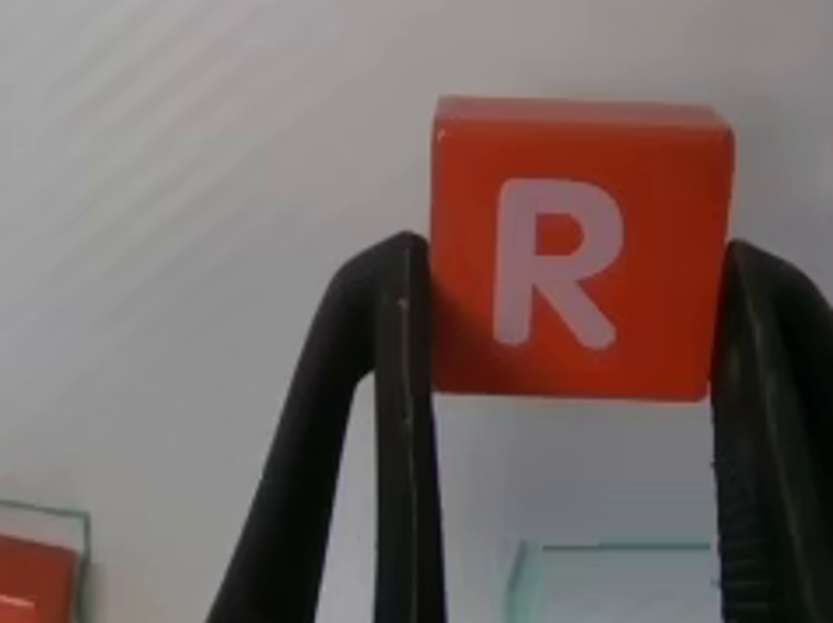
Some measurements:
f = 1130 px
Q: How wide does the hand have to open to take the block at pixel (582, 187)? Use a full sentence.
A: The real width of the block at pixel (582, 187) is roughly 2.9 cm.
